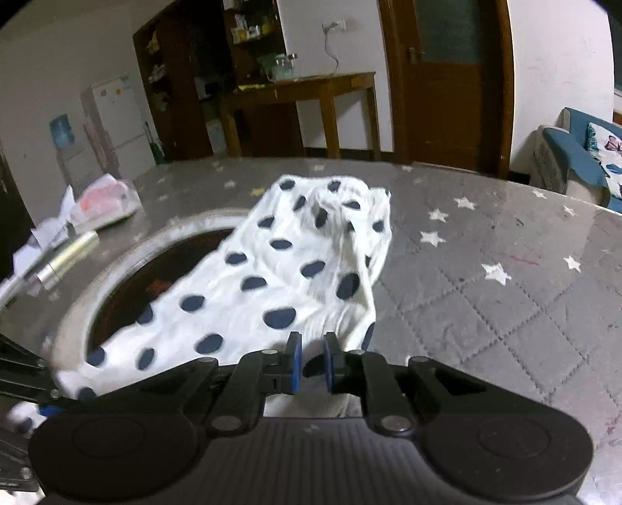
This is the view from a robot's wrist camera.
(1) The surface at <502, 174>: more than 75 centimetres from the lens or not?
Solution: yes
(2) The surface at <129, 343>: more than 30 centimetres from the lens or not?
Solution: no
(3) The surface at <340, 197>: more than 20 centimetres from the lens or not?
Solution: yes
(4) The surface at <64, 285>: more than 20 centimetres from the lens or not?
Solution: yes
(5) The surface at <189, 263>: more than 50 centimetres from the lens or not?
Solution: no
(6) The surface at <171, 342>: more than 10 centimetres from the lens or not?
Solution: yes
